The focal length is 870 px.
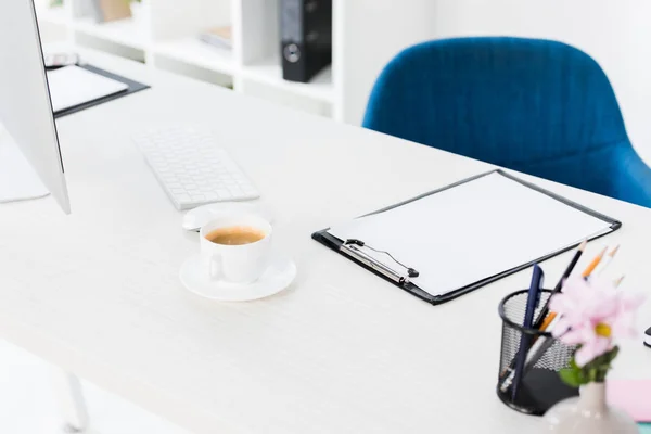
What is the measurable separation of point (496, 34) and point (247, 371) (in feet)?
5.92

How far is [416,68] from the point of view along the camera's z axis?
5.23 ft

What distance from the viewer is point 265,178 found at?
4.23ft

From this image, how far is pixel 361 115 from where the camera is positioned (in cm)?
249

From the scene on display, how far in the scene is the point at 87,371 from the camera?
89 cm

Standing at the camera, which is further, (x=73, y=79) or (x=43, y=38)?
(x=43, y=38)

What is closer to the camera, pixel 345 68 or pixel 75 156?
pixel 75 156

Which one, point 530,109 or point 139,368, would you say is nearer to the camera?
point 139,368

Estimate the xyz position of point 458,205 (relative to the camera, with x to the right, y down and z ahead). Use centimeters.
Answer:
(18, -2, 118)

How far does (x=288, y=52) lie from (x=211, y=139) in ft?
3.54

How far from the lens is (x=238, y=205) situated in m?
1.18

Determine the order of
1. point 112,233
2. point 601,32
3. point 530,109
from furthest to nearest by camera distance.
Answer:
1. point 601,32
2. point 530,109
3. point 112,233

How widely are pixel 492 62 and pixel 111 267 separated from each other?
0.87 metres

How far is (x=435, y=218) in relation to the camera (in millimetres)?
1151

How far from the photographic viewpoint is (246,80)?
267 centimetres

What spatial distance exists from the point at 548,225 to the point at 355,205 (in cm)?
26

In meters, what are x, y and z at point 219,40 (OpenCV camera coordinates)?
(-0.33, -0.56, 2.73)

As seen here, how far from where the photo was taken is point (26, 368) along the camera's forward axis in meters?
2.04

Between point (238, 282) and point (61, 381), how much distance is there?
3.13ft

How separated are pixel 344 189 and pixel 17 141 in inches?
17.6

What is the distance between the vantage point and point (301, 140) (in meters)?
1.43

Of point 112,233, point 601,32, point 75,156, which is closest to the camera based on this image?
point 112,233

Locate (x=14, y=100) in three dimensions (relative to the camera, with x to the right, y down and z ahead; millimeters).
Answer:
(-354, -133, 986)
